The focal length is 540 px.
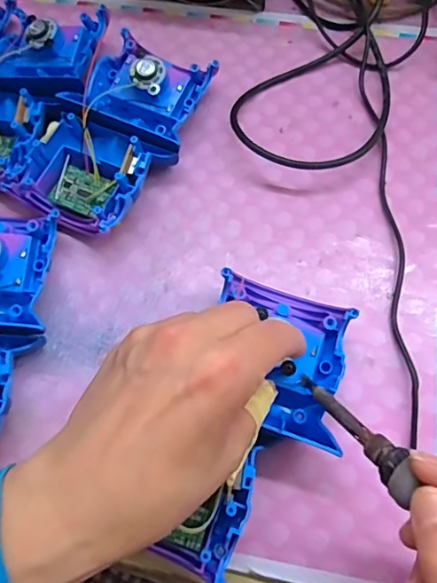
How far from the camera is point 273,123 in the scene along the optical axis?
1.321 feet

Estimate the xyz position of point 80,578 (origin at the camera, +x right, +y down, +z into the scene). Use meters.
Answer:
(-0.051, 0.106, 0.213)

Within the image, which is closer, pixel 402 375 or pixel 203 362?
pixel 203 362

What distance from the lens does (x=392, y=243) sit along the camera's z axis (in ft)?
1.185

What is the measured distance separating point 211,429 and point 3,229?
0.225m

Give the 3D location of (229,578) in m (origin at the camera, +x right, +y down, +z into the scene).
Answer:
(0.006, 0.151, 0.304)

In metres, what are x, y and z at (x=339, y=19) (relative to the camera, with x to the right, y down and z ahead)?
(0.103, -0.231, 0.437)

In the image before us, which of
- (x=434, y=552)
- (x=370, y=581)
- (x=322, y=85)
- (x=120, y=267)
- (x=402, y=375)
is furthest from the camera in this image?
(x=322, y=85)

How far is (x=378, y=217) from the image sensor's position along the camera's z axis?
14.55 inches

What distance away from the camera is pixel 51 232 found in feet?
1.155

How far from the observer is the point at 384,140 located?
383mm

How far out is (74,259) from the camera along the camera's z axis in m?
0.368

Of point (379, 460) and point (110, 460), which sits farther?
point (379, 460)

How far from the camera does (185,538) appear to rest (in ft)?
0.953

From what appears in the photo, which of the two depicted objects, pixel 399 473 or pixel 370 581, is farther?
pixel 370 581

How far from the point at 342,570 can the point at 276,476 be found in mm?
56

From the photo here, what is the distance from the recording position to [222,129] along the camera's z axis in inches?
15.76

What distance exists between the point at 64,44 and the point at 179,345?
0.295m

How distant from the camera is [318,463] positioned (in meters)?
0.315

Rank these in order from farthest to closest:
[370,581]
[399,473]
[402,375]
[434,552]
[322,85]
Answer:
[322,85] → [402,375] → [370,581] → [399,473] → [434,552]

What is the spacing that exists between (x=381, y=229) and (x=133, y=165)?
0.572ft

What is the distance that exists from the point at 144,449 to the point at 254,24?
1.219ft
